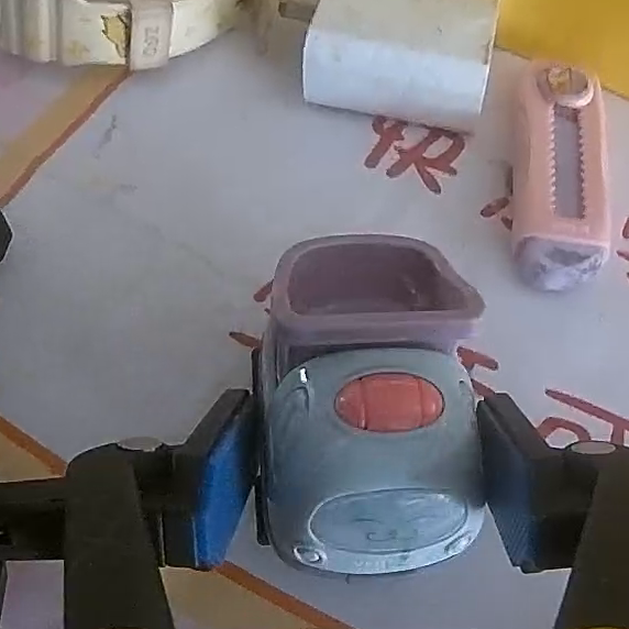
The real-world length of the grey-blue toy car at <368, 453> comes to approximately 5.8 centimeters.
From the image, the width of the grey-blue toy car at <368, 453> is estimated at 3.4 centimeters.
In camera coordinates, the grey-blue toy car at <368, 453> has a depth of 11.7 centimeters.
